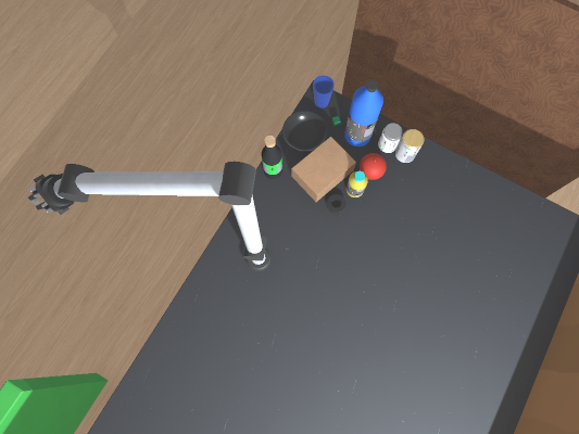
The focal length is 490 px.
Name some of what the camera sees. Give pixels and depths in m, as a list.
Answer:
- cup (323, 87): 1.609 m
- jar (390, 138): 1.498 m
- can (410, 145): 1.471 m
- bottle (363, 114): 1.393 m

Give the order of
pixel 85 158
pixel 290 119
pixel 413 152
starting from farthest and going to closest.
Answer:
1. pixel 85 158
2. pixel 290 119
3. pixel 413 152

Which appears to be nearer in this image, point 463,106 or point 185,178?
point 185,178

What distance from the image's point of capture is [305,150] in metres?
1.579

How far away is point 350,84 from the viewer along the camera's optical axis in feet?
7.368

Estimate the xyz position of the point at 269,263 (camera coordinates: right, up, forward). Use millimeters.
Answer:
(-59, -140, 1486)

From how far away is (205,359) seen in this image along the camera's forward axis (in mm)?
1423

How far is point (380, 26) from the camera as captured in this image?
1.797m

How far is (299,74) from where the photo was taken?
2639 millimetres

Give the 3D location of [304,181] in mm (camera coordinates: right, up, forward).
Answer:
(47, 108, 1494)

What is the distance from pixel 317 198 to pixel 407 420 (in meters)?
0.693

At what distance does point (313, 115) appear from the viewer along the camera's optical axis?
1.604 m

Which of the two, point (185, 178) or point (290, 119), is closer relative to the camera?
point (185, 178)

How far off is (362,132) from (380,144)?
0.332ft

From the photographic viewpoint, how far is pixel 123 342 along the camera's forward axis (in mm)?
2261

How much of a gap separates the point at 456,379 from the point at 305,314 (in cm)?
47.2

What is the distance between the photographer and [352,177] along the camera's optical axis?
147.0cm

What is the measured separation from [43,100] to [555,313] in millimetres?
2550
